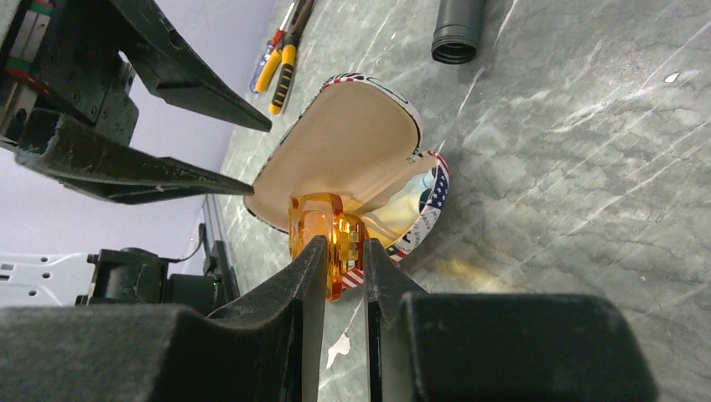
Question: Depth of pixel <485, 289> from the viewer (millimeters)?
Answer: 160 millimeters.

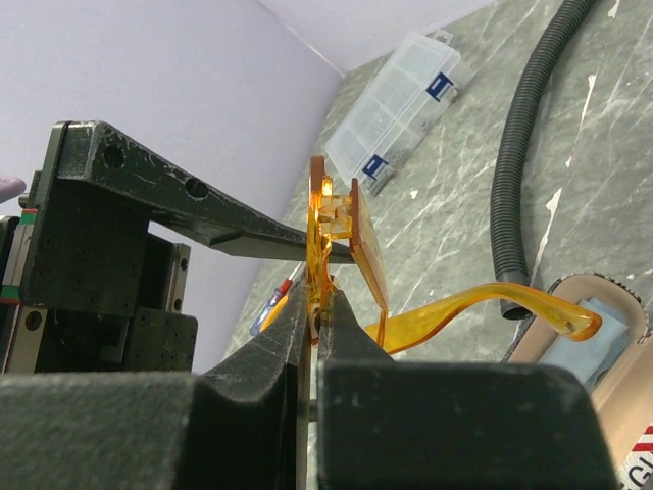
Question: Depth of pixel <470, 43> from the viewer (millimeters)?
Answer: 549 millimeters.

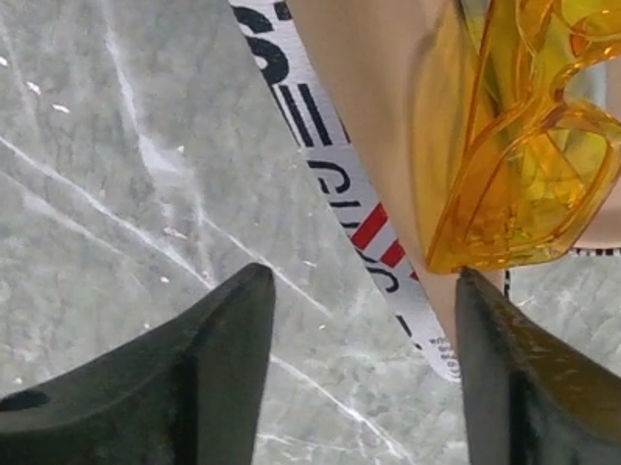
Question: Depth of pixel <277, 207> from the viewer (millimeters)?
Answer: 220 millimeters.

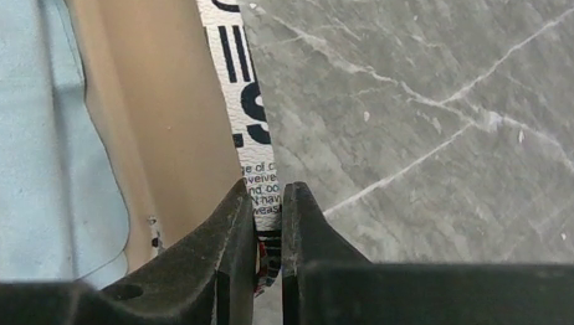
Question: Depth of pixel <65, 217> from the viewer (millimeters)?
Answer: 161 millimeters.

